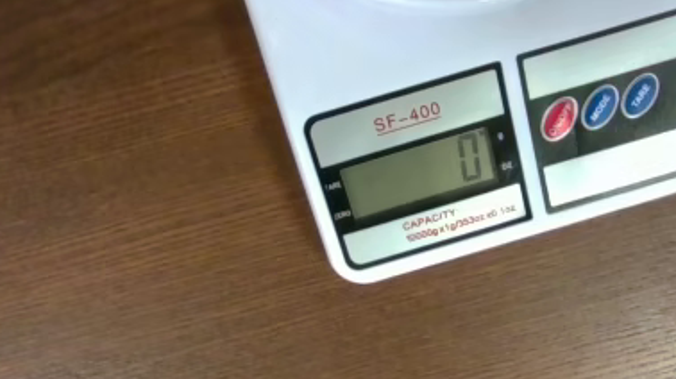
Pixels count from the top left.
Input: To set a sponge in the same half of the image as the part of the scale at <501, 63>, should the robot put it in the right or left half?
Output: Right.
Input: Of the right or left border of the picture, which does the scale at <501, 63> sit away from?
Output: Left.
